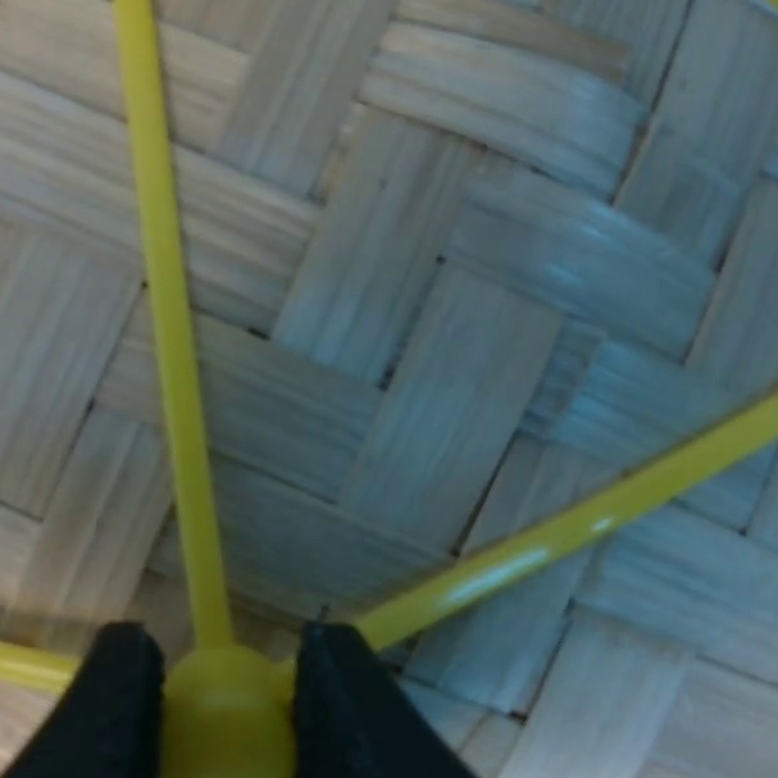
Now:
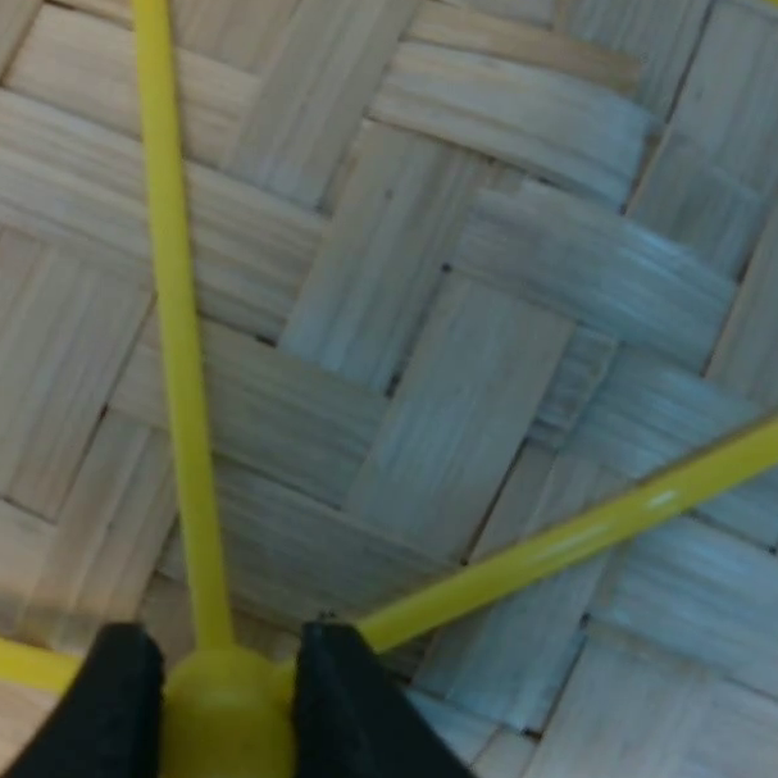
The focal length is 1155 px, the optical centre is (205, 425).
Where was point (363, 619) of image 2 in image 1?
moved
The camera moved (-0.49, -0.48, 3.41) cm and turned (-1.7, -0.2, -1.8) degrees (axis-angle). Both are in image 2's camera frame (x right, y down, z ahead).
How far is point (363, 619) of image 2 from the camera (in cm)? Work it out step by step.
Match in image 1: it moved, so can't triangulate
Depth ≈ 12.8 cm
